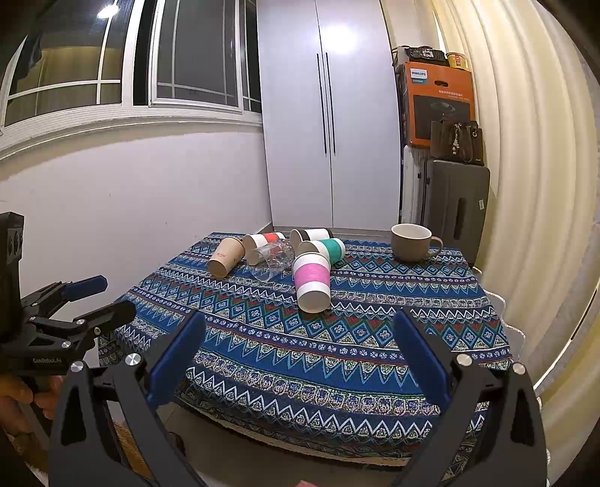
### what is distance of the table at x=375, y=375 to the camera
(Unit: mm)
248 millimeters

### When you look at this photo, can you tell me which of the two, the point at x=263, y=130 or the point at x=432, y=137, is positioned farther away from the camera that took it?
The point at x=263, y=130

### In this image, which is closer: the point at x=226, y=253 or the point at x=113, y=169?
The point at x=226, y=253

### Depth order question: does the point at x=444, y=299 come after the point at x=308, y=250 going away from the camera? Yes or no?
No

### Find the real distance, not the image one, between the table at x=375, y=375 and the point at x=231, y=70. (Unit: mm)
1722 millimeters

